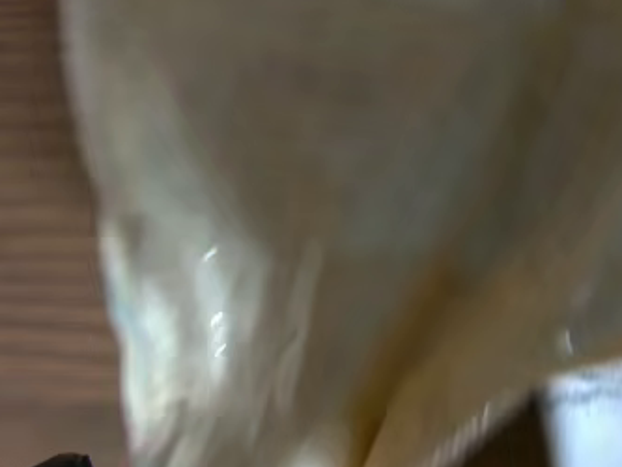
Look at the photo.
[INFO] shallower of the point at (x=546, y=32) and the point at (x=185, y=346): The point at (x=546, y=32).
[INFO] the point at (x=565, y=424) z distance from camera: 13.2 centimetres.
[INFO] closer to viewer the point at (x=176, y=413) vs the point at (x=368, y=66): The point at (x=368, y=66).
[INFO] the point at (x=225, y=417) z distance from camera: 12.9 centimetres.
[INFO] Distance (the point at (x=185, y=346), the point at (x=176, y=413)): 1.9 centimetres.
